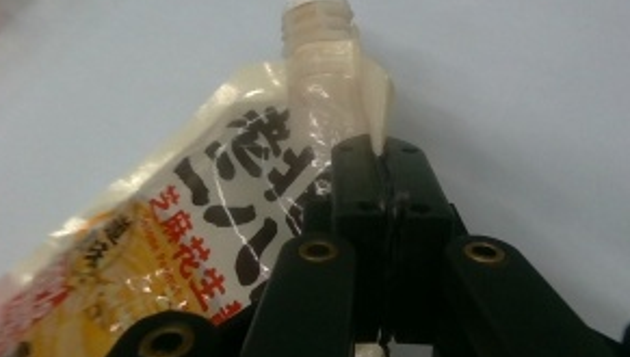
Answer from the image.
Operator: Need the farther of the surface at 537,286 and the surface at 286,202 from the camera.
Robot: the surface at 286,202
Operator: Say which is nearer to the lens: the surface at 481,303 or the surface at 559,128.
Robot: That would be the surface at 481,303.
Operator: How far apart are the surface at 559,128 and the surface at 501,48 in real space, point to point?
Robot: That's roughly 39 millimetres.
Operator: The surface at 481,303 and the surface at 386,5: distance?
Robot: That's roughly 155 millimetres.
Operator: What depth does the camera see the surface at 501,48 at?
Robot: 173 millimetres, roughly.
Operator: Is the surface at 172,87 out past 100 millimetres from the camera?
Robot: yes
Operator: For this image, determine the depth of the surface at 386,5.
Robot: Approximately 190 millimetres.
